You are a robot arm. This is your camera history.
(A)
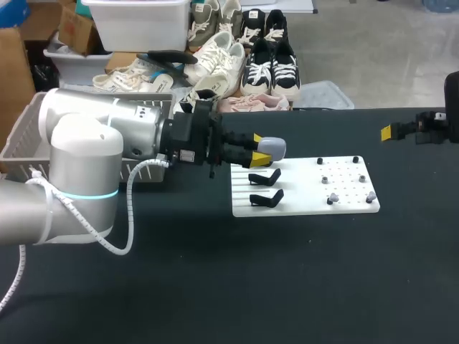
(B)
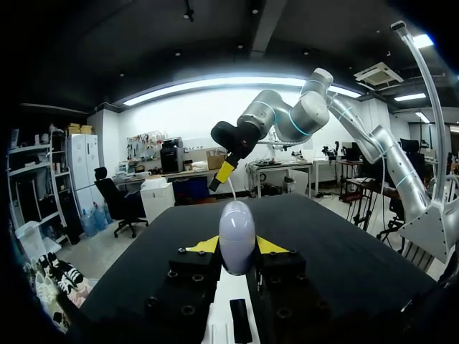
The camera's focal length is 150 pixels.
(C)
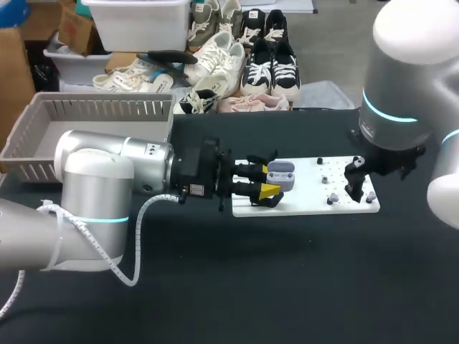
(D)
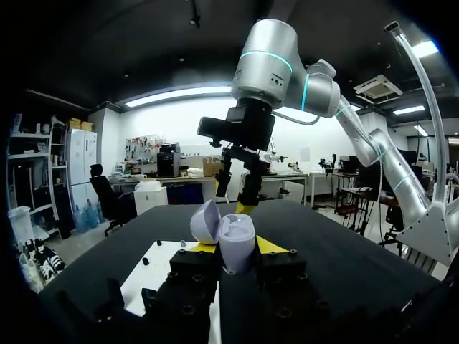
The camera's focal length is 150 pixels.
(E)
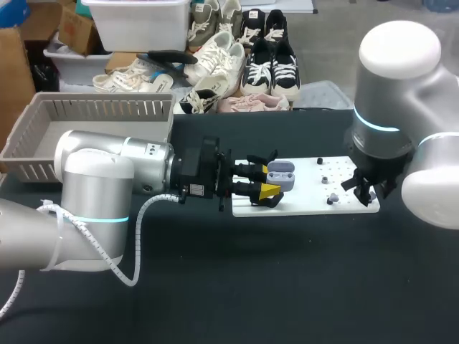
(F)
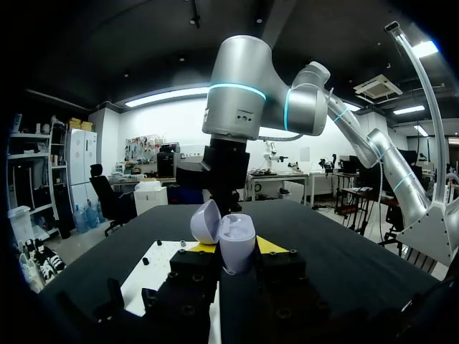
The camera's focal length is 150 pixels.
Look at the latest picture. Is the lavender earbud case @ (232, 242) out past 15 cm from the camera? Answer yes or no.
No
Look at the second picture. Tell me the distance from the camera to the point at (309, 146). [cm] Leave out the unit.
272
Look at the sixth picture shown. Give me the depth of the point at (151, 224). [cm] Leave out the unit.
43
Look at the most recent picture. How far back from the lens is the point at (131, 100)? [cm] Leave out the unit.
233
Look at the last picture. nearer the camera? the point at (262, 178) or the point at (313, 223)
point at (313, 223)
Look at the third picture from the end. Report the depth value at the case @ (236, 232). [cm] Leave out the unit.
10
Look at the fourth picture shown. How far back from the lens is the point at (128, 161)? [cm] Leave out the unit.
290
